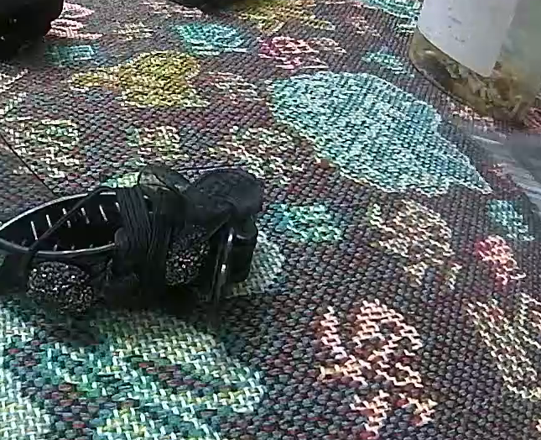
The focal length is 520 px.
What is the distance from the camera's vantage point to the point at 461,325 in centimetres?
15.8

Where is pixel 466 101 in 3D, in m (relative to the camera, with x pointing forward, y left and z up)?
(0.275, -0.114, 0.069)

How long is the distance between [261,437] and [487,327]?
8.9cm

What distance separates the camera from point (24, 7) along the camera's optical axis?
20.9 cm

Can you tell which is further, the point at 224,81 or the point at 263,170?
the point at 224,81

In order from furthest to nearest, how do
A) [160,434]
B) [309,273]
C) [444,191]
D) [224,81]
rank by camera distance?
1. [224,81]
2. [444,191]
3. [309,273]
4. [160,434]

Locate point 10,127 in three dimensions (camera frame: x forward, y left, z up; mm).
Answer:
(180, 97, 39)

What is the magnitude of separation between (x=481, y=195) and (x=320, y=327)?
11.4 centimetres

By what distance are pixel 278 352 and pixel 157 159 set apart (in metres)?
0.084

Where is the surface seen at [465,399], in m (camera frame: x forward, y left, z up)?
(0.138, -0.060, -0.048)

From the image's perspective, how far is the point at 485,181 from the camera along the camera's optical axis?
0.222 metres

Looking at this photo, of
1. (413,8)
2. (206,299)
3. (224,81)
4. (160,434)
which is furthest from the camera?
(413,8)

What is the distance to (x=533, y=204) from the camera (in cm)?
22.2

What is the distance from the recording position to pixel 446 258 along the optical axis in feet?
0.584

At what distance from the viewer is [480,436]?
5.12 inches

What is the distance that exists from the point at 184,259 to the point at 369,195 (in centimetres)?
9.5

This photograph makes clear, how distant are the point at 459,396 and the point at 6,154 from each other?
0.170m

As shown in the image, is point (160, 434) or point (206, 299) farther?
point (206, 299)

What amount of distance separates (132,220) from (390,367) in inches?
3.20

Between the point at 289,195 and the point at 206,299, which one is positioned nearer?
the point at 206,299

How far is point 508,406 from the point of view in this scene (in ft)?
0.457

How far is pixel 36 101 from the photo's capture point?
195mm

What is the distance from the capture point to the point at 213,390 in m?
0.122
